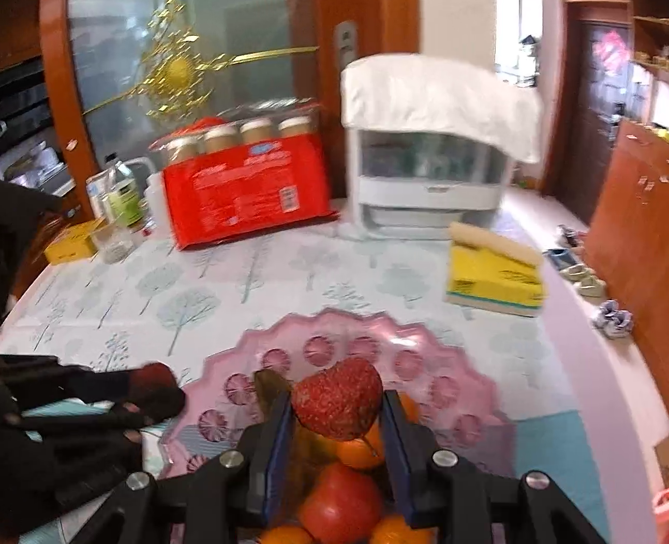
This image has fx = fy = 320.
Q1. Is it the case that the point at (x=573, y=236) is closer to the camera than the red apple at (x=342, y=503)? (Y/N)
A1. N

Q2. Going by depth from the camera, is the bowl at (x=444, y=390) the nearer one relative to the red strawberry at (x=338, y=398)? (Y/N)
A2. N

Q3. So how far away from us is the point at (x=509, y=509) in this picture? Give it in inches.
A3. 2.1 in

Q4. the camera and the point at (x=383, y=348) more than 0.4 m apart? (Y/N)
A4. N

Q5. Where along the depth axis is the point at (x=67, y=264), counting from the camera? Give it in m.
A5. 0.560 m

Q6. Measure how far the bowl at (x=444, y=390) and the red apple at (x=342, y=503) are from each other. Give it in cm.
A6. 13.5 cm

